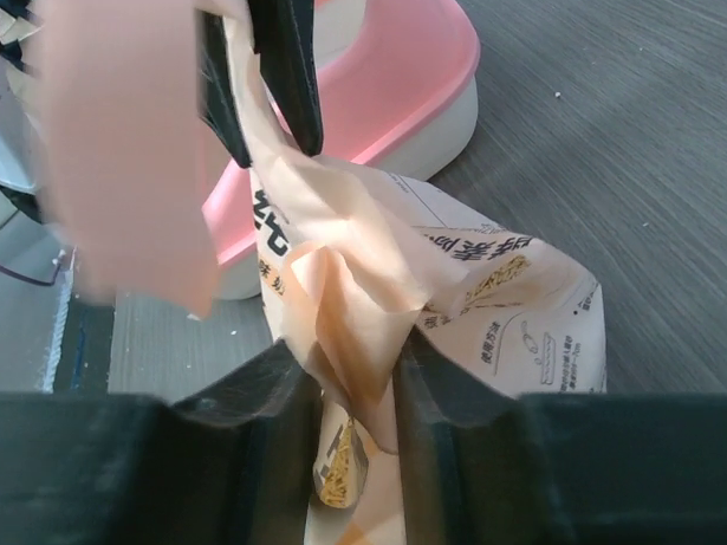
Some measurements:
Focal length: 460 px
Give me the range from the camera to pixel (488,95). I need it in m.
Depth: 0.423 m.
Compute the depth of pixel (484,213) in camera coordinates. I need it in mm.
366 mm.
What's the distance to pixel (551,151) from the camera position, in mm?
Around 360 mm.
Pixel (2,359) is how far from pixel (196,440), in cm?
Around 85.8 cm, point to point.
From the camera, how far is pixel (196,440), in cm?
4.2 cm, roughly.
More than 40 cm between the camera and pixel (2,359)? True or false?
true
